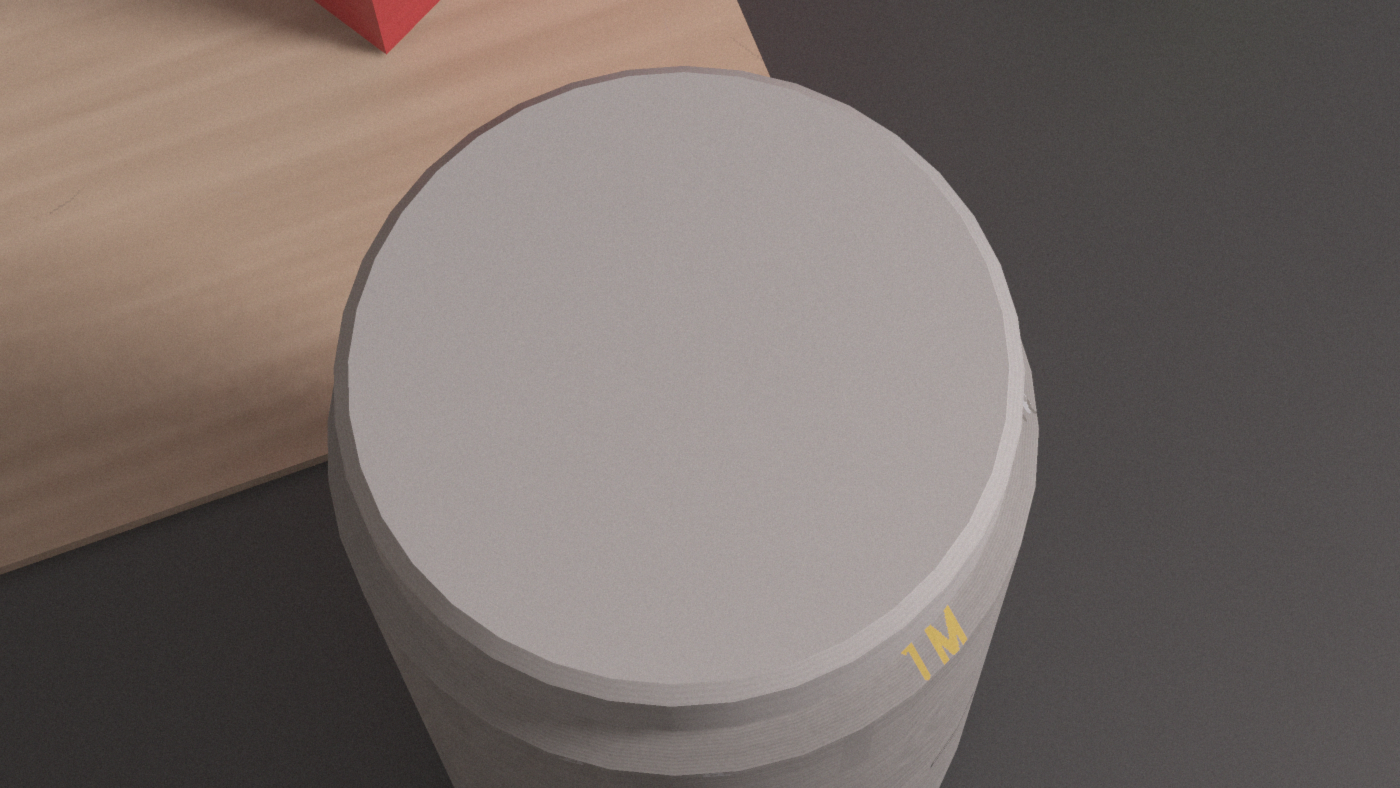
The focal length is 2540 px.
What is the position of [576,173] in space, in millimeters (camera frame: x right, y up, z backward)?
(-15, 26, -305)

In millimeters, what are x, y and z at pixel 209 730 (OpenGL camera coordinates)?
(-79, -54, -410)

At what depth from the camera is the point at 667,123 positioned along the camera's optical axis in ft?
1.008

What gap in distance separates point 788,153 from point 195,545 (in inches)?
6.29

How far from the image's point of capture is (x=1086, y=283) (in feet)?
1.434

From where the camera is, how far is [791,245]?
0.987 feet

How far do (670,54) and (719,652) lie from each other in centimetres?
19.2

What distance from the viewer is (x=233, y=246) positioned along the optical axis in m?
0.439

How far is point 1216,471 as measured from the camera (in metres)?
0.424

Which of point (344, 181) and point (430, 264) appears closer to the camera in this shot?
point (430, 264)

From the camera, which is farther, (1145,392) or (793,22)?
(793,22)

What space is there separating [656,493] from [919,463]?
3.0cm

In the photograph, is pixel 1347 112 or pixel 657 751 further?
pixel 1347 112

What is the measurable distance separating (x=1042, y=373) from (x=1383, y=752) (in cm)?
8.3

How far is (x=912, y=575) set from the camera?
0.936 feet

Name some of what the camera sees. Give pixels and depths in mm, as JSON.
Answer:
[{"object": "jar", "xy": [684, 442], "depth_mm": 292}]

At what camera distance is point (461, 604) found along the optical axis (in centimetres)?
28.5

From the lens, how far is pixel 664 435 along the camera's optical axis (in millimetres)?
292
